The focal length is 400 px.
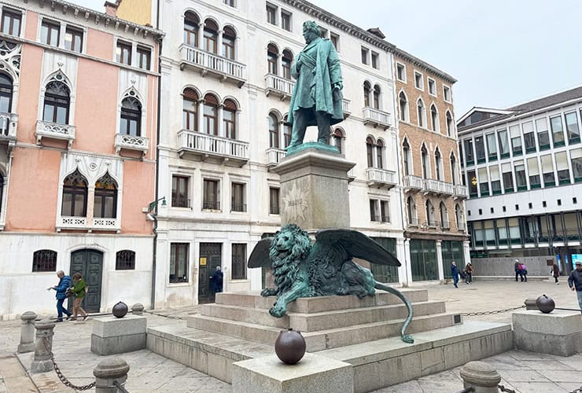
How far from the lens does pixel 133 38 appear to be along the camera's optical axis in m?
19.4

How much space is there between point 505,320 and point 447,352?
5499mm

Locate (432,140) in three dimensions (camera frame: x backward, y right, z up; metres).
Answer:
(-33.09, 11.84, 4.69)

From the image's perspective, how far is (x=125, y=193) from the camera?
18.1m

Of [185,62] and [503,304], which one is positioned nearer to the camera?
[503,304]

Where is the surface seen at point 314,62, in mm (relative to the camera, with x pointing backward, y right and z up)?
(-8922, 522, 3016)

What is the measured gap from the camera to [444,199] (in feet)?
108

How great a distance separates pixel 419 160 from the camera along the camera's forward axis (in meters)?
31.6

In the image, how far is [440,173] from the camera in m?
33.3

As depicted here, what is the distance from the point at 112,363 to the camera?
12.7ft

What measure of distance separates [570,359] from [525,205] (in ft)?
112

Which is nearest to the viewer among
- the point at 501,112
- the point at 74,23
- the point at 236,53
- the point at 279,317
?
the point at 279,317

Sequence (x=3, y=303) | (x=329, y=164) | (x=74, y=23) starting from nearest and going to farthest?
1. (x=329, y=164)
2. (x=3, y=303)
3. (x=74, y=23)

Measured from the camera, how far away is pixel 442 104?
114 ft

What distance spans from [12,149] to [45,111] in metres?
2.31

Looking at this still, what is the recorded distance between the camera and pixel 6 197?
50.7 feet

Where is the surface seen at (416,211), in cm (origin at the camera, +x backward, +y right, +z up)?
(-3034, 960, -111)

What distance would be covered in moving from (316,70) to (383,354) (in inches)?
236

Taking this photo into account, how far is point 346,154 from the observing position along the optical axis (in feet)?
87.5

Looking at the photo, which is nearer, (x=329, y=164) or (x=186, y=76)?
(x=329, y=164)

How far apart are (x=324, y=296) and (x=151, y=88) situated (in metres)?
16.5

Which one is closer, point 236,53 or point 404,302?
point 404,302

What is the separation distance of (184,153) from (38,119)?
6.15 metres
